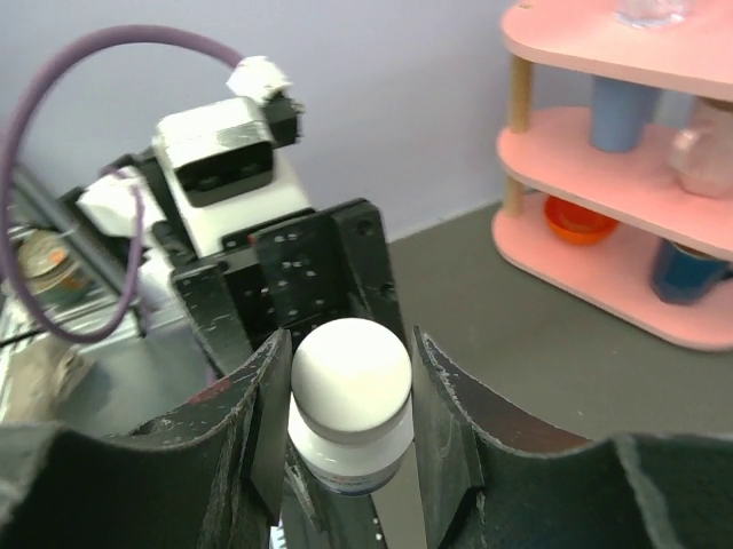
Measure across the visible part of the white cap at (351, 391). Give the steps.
True size: about 3.7 cm
Edge pixels: (351, 318), (351, 432)
Size in the image = 432 - 318 = 114 px
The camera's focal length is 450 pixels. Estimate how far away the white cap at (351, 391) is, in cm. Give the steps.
Depth = focal length * true size / size in the image = 450 * 3.7 / 114 = 14.6 cm
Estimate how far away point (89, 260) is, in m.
0.698
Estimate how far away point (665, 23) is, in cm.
44.1
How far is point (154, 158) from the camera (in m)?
0.255
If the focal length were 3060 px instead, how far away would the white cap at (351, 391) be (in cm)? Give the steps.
Depth = focal length * true size / size in the image = 3060 * 3.7 / 114 = 99.3 cm
